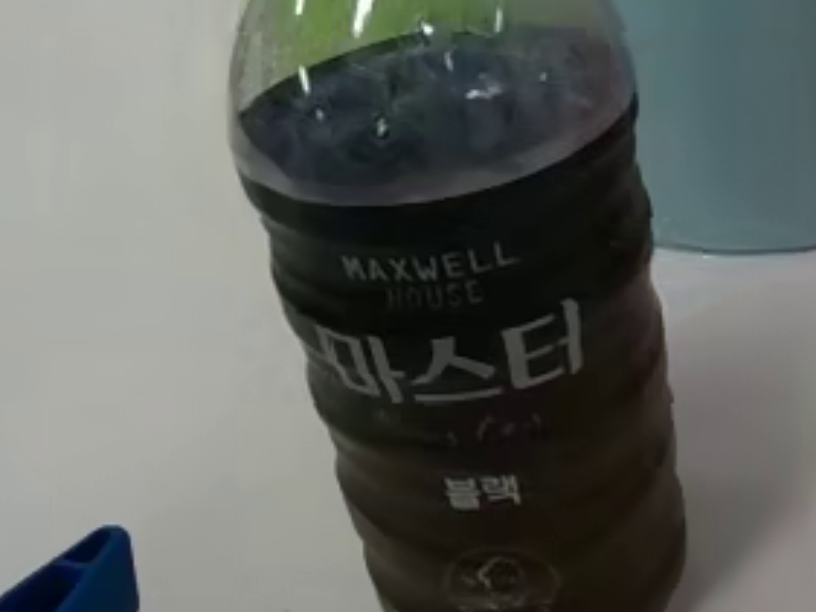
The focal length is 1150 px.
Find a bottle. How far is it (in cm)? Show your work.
Location: (434, 143)
Endpoints: (262, 215), (637, 169)
Span in the image = sqrt((637 - 262)**2 + (215 - 169)**2) = 378 px
True span ~ 6.0 cm
Distance from the camera = focal length * true span / span in the image = 1150 * 6.0 / 378 = 18.3 cm
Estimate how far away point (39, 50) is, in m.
0.621
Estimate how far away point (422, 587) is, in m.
0.217
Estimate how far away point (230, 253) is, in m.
0.401
